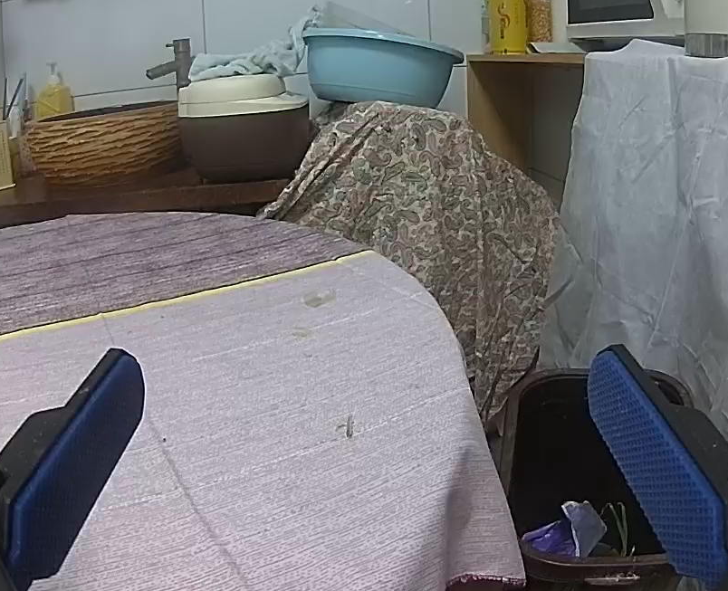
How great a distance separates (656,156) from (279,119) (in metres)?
0.63

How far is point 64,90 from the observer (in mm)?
1218

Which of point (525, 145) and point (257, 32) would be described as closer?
point (257, 32)

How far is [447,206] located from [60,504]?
100.2 centimetres

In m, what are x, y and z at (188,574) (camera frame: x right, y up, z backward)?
(-0.079, -0.132, -0.226)

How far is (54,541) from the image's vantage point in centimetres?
7.0

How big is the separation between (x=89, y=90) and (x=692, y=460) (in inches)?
60.03

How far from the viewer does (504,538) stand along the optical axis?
1.018 feet

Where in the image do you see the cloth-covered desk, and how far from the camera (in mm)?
(221, 424), 334 mm

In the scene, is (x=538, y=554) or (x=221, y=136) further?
(x=221, y=136)

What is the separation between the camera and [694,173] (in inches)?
22.39

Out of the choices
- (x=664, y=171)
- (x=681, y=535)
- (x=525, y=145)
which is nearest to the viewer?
(x=681, y=535)

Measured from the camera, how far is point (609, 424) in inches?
3.99

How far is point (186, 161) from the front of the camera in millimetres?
1142

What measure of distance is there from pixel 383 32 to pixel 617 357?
39.74 inches

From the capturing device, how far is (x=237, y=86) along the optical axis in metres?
0.92

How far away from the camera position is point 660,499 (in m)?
0.08

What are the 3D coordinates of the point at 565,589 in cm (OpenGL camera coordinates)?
(17.1, -26.6, -41.8)
